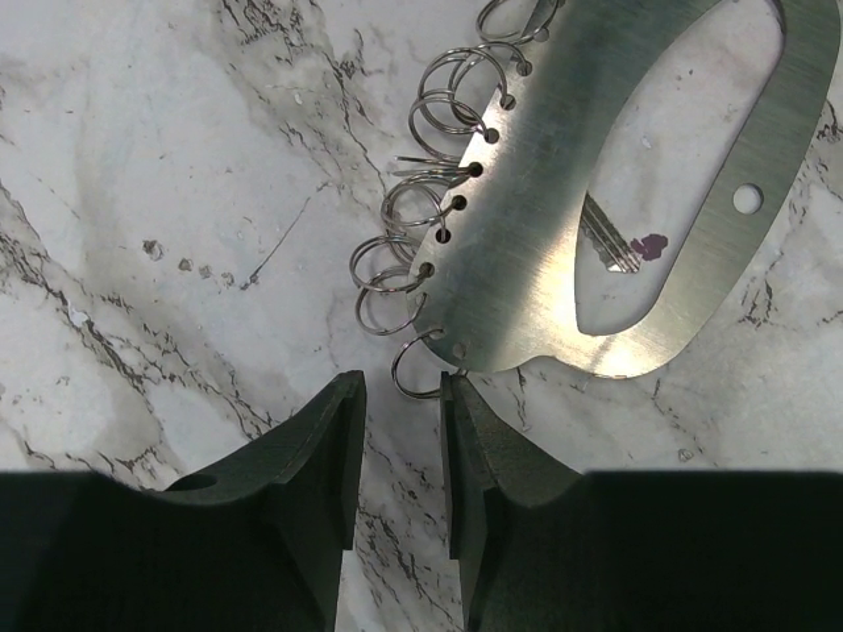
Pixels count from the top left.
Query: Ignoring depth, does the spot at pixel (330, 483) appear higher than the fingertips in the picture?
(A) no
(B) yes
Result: A
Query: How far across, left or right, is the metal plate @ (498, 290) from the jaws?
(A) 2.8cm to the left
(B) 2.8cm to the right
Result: B
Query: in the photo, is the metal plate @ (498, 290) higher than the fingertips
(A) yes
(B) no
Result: A
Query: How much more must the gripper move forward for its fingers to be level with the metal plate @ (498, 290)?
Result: 2.1cm
